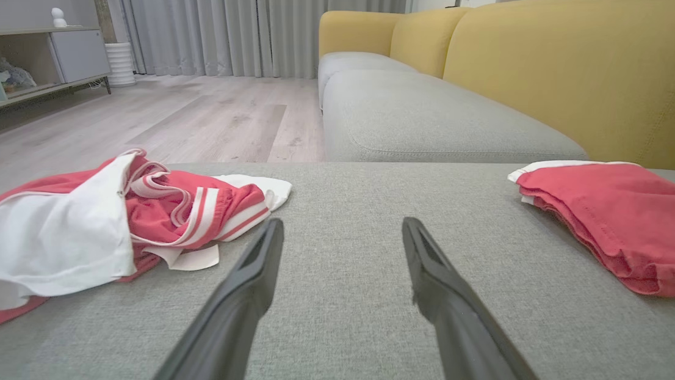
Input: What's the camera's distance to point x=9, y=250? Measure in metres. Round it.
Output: Approx. 0.17 m.
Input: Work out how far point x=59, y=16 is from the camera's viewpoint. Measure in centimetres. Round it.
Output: Approx. 214 cm.
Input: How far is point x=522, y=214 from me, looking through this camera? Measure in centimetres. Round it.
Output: Approx. 29 cm.
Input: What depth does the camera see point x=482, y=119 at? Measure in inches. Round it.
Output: Approx. 27 in.
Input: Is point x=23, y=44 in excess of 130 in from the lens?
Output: No.
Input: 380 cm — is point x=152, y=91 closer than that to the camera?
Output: Yes.
